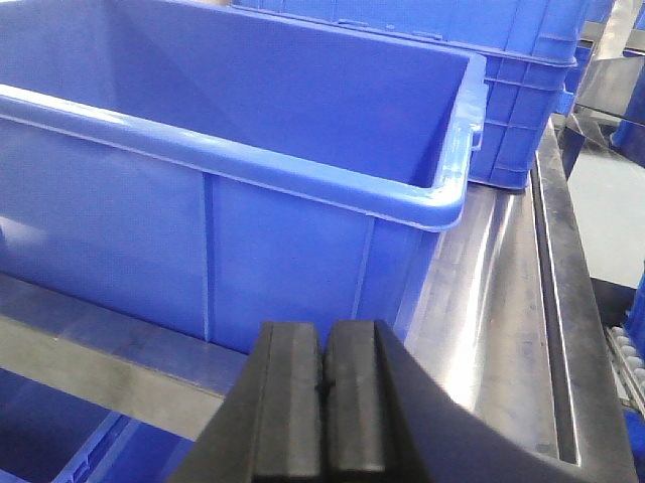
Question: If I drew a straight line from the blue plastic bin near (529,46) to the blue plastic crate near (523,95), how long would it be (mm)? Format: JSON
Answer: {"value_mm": 55}

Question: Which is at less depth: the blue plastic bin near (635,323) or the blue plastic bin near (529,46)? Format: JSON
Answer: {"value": "blue plastic bin near (529,46)"}

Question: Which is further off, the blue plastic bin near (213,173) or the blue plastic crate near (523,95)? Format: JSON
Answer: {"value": "blue plastic crate"}

